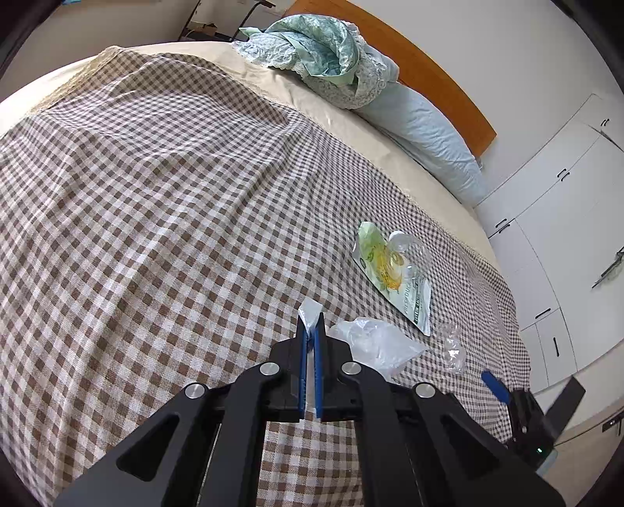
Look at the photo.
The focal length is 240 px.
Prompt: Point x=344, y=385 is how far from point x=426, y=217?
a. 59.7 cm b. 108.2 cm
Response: a

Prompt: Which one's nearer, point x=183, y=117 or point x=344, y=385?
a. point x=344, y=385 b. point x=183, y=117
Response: a

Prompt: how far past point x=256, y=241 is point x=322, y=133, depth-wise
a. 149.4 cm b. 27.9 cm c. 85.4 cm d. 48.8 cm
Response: b

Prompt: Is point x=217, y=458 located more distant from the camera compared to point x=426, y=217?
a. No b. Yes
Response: a

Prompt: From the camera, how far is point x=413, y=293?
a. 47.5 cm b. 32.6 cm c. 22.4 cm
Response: b

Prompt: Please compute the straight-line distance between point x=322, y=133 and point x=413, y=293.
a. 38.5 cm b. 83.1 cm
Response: a

